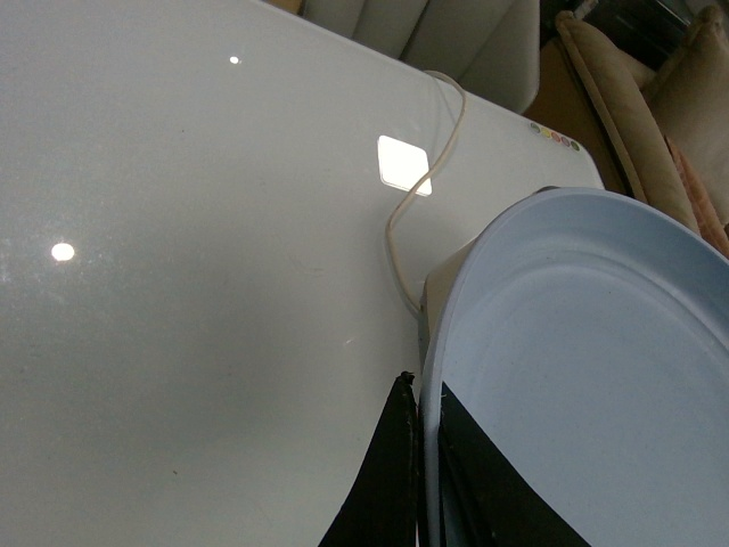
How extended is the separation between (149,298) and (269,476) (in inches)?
6.62

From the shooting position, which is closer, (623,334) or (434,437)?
(434,437)

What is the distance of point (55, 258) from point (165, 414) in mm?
145

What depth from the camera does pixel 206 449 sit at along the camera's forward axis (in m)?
0.331

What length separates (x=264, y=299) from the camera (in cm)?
40.8

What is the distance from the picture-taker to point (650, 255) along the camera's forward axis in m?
0.170

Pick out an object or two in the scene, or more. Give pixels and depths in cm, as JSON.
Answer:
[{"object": "plate", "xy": [591, 377], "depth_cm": 14.5}]

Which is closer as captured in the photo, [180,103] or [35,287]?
[35,287]

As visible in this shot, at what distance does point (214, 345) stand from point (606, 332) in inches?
11.65

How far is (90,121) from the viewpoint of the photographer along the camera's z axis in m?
0.409

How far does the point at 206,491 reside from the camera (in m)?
0.319

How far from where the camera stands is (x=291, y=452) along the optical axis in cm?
35.9

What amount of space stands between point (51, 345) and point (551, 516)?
349 millimetres

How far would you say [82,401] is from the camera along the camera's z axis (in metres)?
0.307

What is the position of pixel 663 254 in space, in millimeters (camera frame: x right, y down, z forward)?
(113, -9, 170)

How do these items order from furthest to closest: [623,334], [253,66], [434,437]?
[253,66] > [623,334] > [434,437]

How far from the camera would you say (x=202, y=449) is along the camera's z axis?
329mm

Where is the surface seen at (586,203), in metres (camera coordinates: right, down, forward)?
(0.072, -0.025, 0.148)
